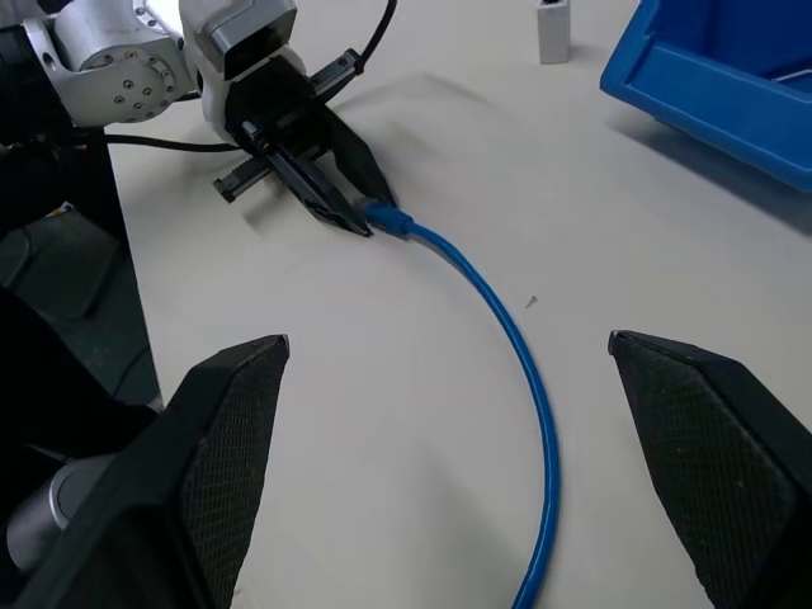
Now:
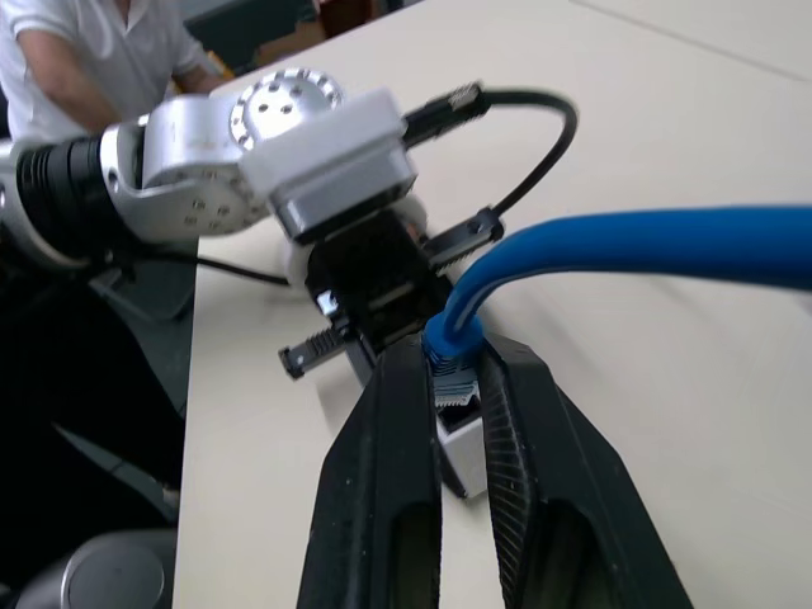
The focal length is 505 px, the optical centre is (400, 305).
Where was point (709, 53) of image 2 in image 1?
out of view
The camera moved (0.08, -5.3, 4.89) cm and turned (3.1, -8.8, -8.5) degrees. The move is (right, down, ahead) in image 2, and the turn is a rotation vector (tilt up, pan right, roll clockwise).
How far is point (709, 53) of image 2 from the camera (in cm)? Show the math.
Match in image 1: out of view, so can't triangulate
Depth ≈ 36.1 cm
